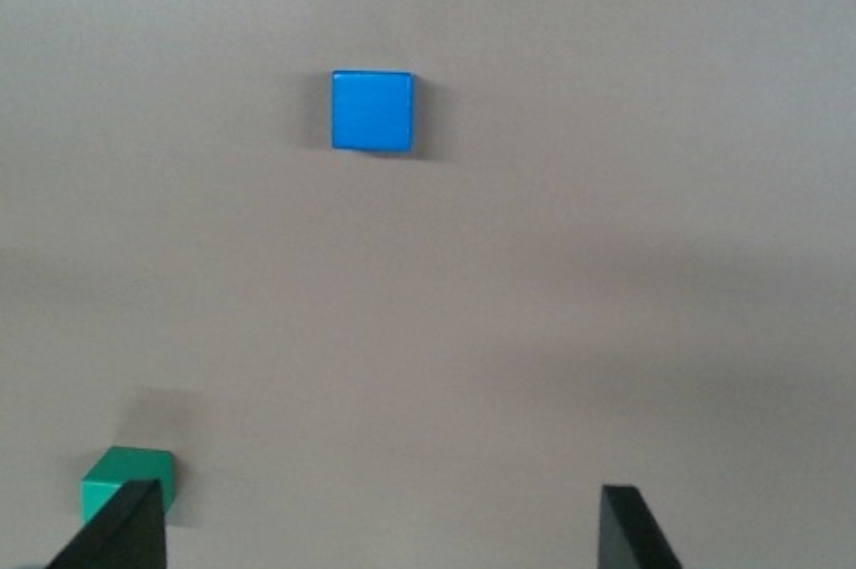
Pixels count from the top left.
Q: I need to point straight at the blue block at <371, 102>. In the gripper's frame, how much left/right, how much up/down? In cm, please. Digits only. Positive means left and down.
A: 2.8, -10.7
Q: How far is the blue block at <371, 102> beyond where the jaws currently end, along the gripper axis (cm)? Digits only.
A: 31.5
